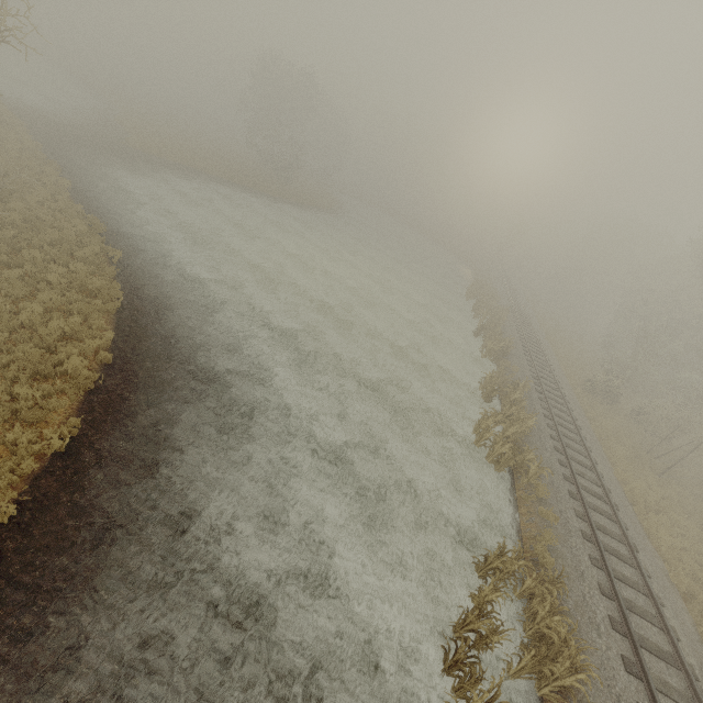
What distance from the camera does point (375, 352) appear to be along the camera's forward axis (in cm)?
1928

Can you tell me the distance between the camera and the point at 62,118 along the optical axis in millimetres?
29578

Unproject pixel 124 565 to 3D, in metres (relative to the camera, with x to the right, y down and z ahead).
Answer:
(-4.54, 4.27, 7.03)

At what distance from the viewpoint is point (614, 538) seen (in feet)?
42.5

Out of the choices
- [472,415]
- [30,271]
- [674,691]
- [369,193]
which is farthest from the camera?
[369,193]

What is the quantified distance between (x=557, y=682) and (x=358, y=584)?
4.82 meters

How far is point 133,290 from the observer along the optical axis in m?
14.3

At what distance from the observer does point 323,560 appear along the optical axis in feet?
29.0

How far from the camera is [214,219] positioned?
83.9 feet

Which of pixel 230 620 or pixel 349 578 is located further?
pixel 349 578

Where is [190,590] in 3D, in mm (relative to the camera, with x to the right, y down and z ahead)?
(-3287, 4880, 7180)

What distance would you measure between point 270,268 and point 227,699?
20.3 meters

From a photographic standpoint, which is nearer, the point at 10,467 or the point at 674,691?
the point at 10,467

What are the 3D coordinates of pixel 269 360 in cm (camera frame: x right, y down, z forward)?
(-338, 39, 1451)

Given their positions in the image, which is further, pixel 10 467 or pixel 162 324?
pixel 162 324

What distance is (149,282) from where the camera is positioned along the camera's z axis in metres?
15.3

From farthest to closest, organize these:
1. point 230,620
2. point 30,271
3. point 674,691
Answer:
1. point 30,271
2. point 674,691
3. point 230,620

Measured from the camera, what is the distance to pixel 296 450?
37.0 ft

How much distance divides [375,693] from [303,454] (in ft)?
19.3
